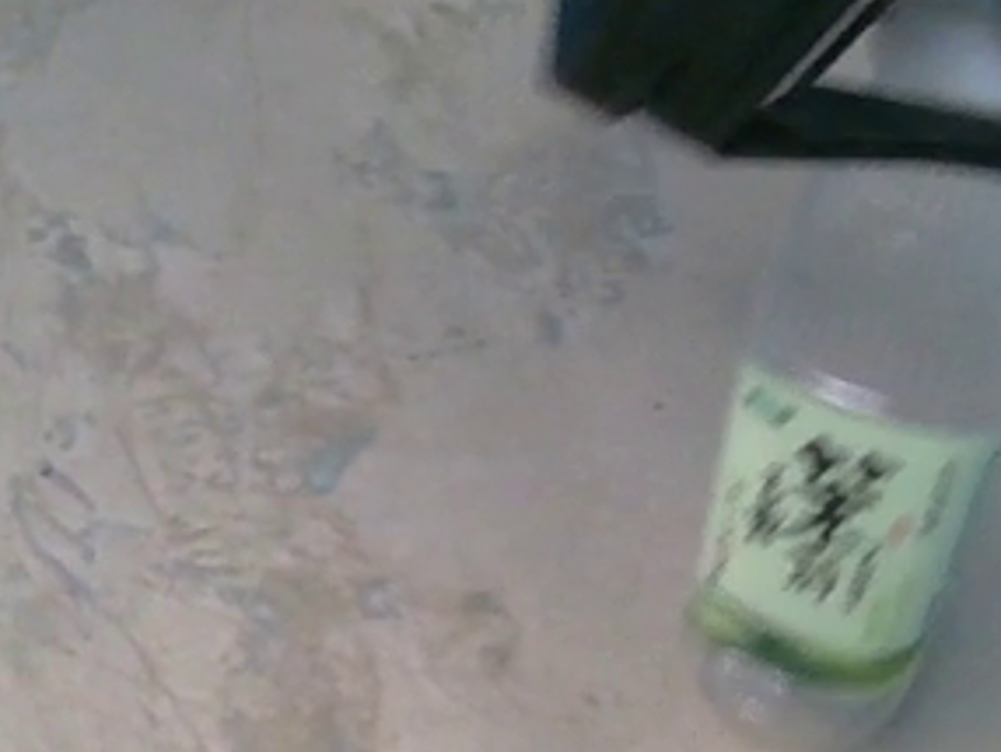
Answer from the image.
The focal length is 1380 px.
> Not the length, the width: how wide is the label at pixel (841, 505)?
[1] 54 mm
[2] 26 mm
[1]
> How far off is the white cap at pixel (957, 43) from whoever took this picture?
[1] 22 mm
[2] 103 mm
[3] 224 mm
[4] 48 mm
[3]
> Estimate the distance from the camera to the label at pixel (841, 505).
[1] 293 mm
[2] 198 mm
[1]
